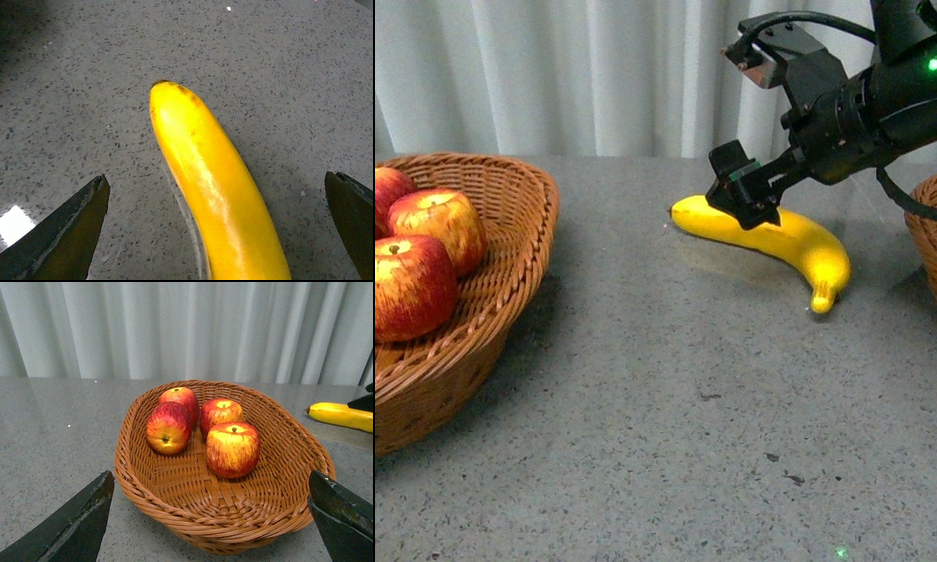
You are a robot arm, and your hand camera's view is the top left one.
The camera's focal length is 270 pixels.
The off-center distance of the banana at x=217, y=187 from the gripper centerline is 6 millimetres right.
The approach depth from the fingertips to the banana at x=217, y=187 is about 16 millimetres.
